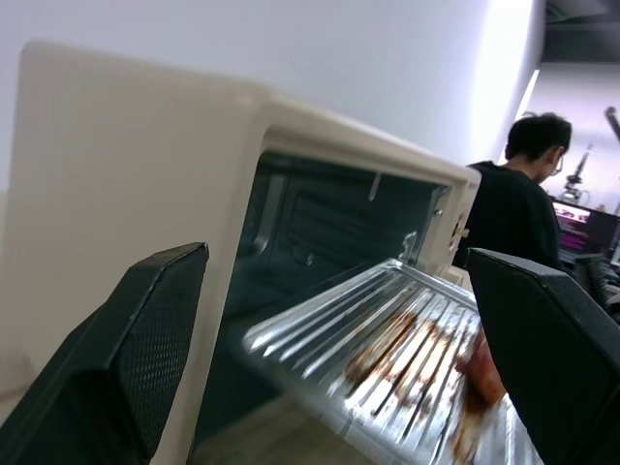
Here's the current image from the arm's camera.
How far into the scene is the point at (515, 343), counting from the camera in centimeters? 7.8 cm
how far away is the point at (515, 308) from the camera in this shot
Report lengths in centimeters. 7.8 cm
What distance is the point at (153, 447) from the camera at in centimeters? 7.0 cm
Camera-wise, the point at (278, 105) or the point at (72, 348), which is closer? the point at (72, 348)
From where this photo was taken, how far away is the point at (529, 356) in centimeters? 7.3 cm
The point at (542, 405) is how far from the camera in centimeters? 7.0 cm
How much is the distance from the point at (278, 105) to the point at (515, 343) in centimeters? 9.9 cm
